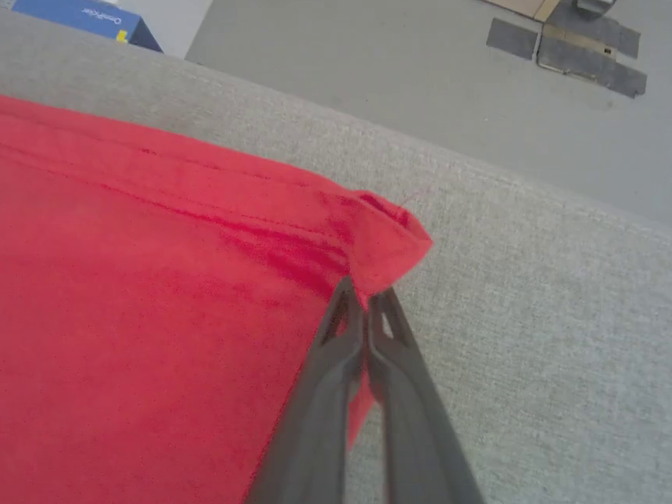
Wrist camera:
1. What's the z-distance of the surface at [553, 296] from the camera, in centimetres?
15.8 cm.
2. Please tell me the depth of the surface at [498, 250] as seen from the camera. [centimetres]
16.3 cm.
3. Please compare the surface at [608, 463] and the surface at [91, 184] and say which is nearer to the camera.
The surface at [608, 463].
